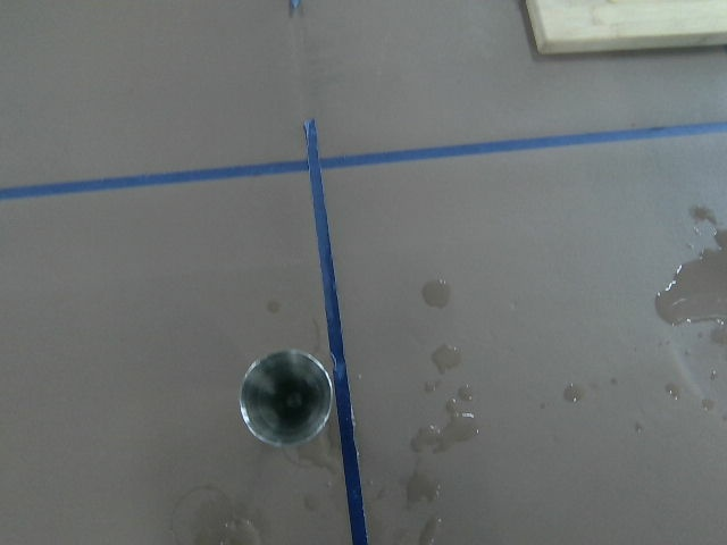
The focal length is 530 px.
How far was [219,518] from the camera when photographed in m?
0.360

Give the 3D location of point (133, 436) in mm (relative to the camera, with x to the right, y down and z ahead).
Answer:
(-162, 113, 370)

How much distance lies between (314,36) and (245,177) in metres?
0.147

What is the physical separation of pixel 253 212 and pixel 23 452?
23.4cm

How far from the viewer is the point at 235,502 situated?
363mm

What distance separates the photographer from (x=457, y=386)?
0.393 meters

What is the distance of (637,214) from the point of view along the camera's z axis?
17.34 inches

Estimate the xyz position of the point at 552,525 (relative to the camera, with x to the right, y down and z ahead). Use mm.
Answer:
(133, 176, 371)

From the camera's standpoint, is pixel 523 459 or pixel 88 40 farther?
pixel 88 40

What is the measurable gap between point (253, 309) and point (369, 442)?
5.12 inches

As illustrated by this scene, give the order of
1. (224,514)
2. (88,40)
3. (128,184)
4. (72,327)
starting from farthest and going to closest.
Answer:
1. (88,40)
2. (128,184)
3. (72,327)
4. (224,514)

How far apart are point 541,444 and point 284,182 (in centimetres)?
28.1

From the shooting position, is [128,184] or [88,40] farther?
[88,40]

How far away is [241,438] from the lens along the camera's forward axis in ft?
1.228

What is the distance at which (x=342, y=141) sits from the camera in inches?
17.38

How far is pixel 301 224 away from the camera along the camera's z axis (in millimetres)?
420

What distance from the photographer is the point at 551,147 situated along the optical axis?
0.452 meters
